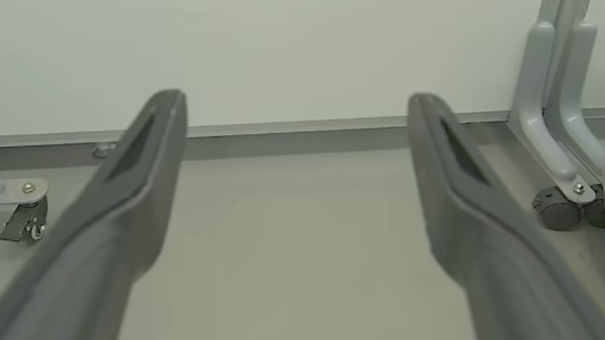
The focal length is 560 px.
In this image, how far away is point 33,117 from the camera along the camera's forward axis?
0.80 meters

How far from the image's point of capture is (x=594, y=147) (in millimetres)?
854

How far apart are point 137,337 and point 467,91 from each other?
23.26 inches

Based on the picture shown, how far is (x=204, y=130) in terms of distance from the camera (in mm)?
853

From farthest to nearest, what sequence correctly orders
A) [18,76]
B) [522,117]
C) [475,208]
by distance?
[522,117]
[18,76]
[475,208]

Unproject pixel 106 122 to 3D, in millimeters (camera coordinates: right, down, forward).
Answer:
(-292, -72, 822)

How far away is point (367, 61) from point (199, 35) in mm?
251

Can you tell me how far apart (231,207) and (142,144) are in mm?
740

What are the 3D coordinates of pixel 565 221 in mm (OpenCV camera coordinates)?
(367, 68, 806)

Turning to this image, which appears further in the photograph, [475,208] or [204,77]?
[204,77]

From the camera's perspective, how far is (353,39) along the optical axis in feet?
2.60

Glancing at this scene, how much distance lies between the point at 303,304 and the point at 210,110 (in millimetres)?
313

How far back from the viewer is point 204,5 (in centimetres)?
72.7

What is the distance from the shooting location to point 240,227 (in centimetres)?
80.1

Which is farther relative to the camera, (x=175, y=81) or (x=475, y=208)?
(x=175, y=81)

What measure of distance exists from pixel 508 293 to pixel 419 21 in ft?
2.51

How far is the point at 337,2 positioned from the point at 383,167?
11.27 inches

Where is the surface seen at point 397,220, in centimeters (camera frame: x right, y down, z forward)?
(13.6, 6.8, 82.0)

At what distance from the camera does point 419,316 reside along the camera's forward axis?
69.8 cm

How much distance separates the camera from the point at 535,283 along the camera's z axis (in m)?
0.07

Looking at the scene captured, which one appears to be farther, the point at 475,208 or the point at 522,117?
the point at 522,117

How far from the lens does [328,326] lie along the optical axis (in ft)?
2.25

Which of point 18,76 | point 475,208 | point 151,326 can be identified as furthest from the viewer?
point 18,76
